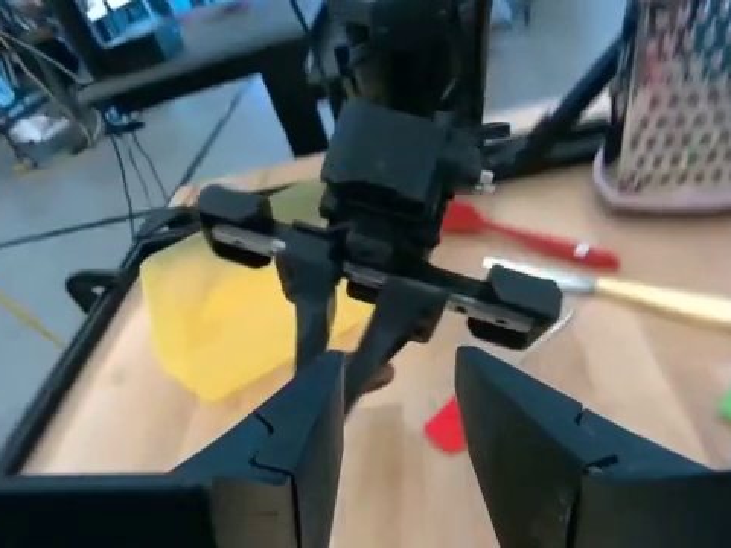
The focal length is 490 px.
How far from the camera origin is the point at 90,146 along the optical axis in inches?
158.25

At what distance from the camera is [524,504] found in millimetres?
74

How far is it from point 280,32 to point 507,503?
87.6 centimetres

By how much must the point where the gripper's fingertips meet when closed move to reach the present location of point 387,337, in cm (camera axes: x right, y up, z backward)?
(0.3, -0.9, -11.6)

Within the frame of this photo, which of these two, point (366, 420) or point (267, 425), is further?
point (366, 420)

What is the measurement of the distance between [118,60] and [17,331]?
1878mm

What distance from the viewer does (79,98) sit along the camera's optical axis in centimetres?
88.6

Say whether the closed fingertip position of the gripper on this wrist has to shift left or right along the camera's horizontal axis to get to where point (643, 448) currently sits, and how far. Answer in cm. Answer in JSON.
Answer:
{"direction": "right", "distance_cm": 2.9}

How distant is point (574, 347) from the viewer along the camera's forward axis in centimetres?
38.2

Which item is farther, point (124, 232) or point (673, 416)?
point (124, 232)

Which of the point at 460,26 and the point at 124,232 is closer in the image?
the point at 460,26

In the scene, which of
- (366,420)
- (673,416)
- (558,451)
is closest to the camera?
(558,451)

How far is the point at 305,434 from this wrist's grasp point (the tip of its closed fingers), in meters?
0.04

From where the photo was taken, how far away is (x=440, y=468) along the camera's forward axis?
336 millimetres

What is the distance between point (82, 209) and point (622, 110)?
333.3 cm

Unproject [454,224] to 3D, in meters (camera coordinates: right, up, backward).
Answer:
(0.094, 0.052, -0.526)

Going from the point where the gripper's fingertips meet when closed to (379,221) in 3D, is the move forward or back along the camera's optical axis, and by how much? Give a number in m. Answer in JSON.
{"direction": "forward", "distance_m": 0.128}

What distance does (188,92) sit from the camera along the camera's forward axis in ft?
2.87

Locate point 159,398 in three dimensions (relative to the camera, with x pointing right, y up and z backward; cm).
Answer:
(-19.5, -11.7, -45.6)

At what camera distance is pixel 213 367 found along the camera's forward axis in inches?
16.16

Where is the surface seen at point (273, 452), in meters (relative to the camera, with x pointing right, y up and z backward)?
(-0.012, -0.023, -0.062)

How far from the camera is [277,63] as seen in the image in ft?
2.75

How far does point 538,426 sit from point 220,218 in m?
0.20

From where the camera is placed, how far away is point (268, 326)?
41.4 cm

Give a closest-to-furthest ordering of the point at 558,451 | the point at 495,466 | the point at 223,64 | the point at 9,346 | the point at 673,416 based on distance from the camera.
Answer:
1. the point at 558,451
2. the point at 495,466
3. the point at 673,416
4. the point at 223,64
5. the point at 9,346

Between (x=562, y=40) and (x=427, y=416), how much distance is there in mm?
3349

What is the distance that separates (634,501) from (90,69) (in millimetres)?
1075
